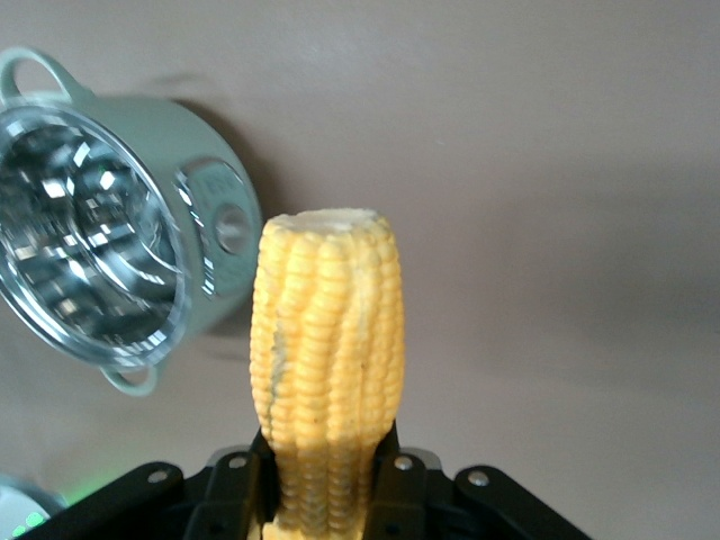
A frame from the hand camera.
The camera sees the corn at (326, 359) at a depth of 0.116 m.
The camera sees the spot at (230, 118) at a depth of 0.430 m.
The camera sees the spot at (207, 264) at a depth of 0.362 m.
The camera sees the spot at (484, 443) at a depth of 0.478 m.
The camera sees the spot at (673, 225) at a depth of 0.348 m.
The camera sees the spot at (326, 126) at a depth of 0.404 m.
